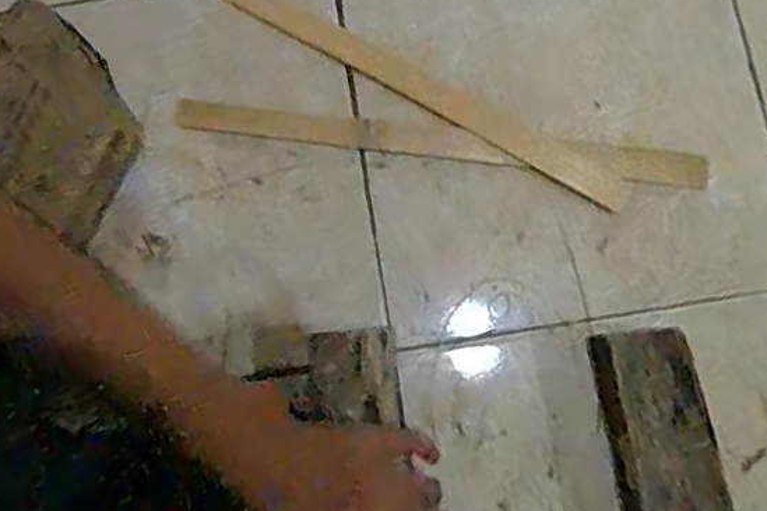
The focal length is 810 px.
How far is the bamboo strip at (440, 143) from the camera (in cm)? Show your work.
Opposite edges: (175, 110), (708, 174)
Physical span: about 38.8 cm
Apparent span = sqrt((708 - 175)^2 + (174 - 110)^2) = 537 px
Distance from the camera = focal length * physical span / apparent span = 810 * 38.8 / 537 = 58.5 cm
